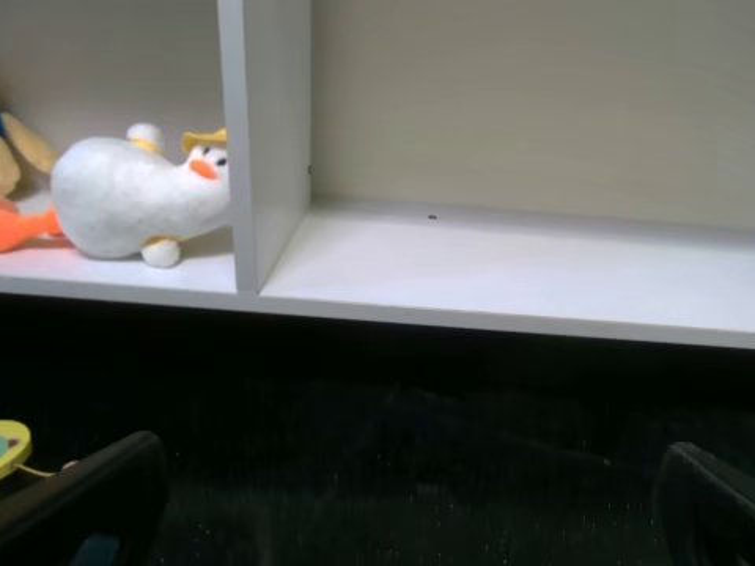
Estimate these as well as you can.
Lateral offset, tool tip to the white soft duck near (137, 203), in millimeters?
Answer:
Roughly 206 millimeters left for the white soft duck near (137, 203).
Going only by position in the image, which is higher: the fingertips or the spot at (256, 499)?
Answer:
In the image, the fingertips appear higher than the spot at (256, 499).
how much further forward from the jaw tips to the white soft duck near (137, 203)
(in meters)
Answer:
Something like 0.24 meters.
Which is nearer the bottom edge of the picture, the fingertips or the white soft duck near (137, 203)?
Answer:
The fingertips are nearer the bottom of the picture than the white soft duck near (137, 203).
